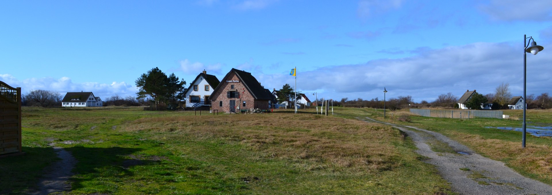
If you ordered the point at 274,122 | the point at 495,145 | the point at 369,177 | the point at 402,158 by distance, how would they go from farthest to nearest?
the point at 274,122 → the point at 495,145 → the point at 402,158 → the point at 369,177

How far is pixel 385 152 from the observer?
14.9 meters

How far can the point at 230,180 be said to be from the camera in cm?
945

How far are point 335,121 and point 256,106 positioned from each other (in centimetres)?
1975

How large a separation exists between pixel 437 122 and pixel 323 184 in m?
36.7

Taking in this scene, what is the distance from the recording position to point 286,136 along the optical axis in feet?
63.1

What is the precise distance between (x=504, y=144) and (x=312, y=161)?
11.0 meters

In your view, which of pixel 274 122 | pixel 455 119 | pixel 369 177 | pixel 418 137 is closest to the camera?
pixel 369 177

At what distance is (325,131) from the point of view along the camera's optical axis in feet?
77.0

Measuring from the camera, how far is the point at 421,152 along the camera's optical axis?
16.2 meters

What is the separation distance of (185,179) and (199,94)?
61030mm

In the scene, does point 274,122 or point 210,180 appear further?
point 274,122

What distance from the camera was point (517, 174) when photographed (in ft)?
36.2

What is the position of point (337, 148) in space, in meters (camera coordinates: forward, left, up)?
(15.27, -2.82, -2.36)

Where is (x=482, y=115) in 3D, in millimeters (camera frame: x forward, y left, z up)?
(55562, -34491, -3029)

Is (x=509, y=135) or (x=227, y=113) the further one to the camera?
(x=227, y=113)

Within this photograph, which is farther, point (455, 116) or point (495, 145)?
point (455, 116)

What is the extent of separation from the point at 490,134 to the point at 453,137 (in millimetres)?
3672

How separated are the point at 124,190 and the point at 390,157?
10.1 m

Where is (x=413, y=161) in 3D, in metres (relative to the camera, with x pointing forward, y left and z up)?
(13.45, -5.58, -2.58)

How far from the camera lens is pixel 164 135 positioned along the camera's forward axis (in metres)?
19.6

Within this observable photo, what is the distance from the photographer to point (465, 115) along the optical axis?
54594 millimetres

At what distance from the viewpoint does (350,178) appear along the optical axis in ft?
33.6
